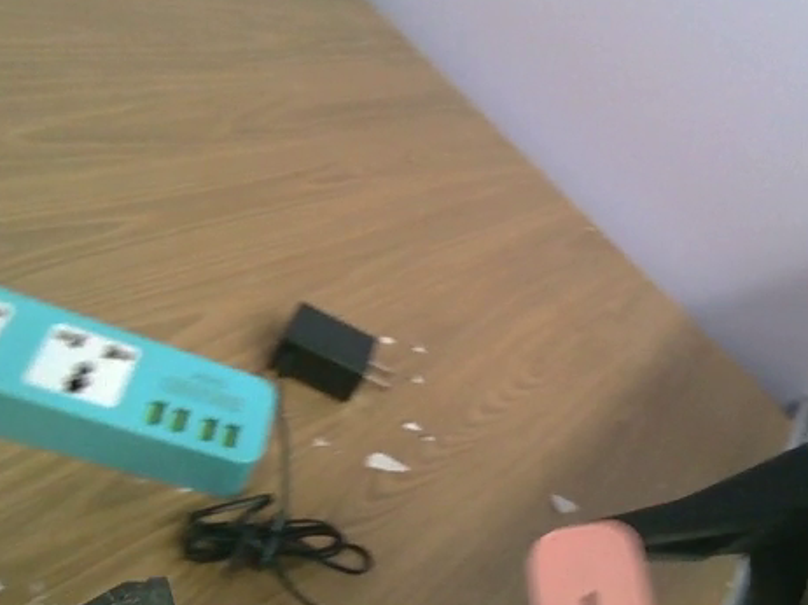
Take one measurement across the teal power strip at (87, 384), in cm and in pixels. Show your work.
True size ≈ 5.5 cm
Edge pixels: (69, 453), (104, 326)
Apparent size = √((104 − 69)² + (453 − 326)²) = 132 px
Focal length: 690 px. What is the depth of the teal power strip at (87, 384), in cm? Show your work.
Depth = focal length × true size / apparent size = 690 × 5.5 / 132 = 28.8 cm
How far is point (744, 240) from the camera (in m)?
0.675
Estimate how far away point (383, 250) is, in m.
0.487
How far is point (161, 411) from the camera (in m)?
0.284
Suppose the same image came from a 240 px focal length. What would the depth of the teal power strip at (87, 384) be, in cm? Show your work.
Depth = focal length × true size / apparent size = 240 × 5.5 / 132 = 10.0 cm
